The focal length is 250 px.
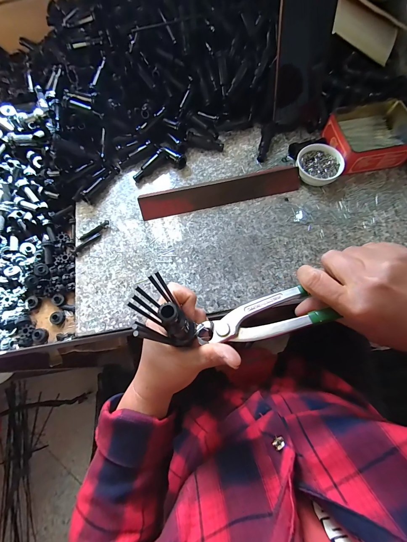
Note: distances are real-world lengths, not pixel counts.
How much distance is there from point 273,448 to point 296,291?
0.147 meters

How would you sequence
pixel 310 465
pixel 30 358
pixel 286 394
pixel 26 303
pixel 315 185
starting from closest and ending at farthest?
pixel 310 465
pixel 286 394
pixel 26 303
pixel 315 185
pixel 30 358

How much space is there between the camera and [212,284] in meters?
0.358

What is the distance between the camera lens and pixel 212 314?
343 mm

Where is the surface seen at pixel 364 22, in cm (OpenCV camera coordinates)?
(30.2, -46.5, 46.0)

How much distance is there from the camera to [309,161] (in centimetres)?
41.3

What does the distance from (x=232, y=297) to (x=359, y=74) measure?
0.452 meters

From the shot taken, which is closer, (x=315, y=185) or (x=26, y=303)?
(x=26, y=303)

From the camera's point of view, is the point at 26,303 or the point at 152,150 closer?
the point at 26,303

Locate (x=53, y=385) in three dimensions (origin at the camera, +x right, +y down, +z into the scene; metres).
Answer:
(-0.662, 0.508, 1.083)

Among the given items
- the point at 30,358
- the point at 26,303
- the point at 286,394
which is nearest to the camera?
the point at 286,394

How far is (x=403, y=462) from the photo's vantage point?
0.582ft

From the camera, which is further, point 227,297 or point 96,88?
point 96,88

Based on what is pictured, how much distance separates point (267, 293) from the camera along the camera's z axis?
35.1cm

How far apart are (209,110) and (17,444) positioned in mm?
1378

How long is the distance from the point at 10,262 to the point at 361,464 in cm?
48.3

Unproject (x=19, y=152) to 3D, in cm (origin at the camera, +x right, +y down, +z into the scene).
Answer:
(-30.3, -19.5, 40.5)

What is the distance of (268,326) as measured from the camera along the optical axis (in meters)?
0.227

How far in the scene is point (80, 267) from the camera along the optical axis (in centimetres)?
37.3

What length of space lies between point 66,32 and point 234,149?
0.346 metres

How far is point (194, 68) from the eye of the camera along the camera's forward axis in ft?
1.455

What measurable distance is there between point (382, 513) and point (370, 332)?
0.121 m

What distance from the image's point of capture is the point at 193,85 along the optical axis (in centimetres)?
44.5
